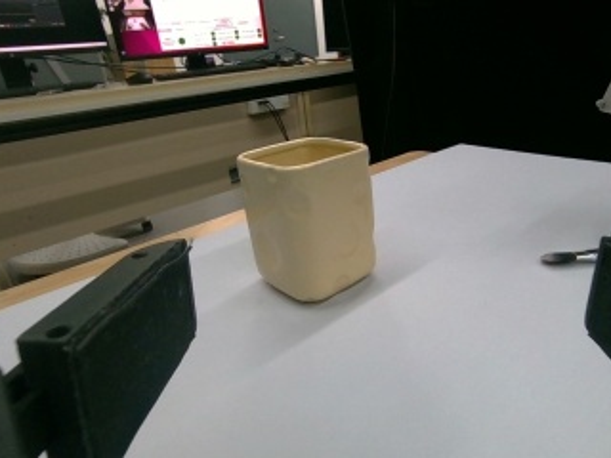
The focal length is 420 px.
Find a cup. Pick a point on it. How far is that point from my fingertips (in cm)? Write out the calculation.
Where the fingertips would meet: pixel (379, 256), depth ≈ 11.4 cm
Cup: pixel (306, 178), depth ≈ 27.2 cm
Forward = object depth − fingertip depth = 27.2 − 11.4 = 15.8 cm
Right of the fingertips ≈ -3.5 cm
Down from the fingertips ≈ -4.1 cm
Total distance = √(forward² + right² + down²) = √(15.8² + (-3.5)² + (-4.1)²) = 16.7 cm
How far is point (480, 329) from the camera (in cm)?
27.3
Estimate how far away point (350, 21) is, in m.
1.443
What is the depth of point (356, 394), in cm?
23.2
